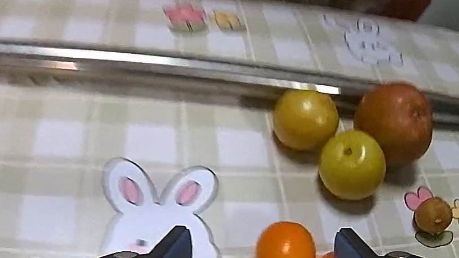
> If the box drawn around the yellow fruit at (305, 118) is expanded until it covers the small brown fruit at (433, 216) too, which vertical edge of the box stays where it was, the right or left one?
left
> Knock the yellow fruit at (305, 118) into the small brown fruit at (433, 216): which way does the small brown fruit at (433, 216) go on camera, left or right?
right
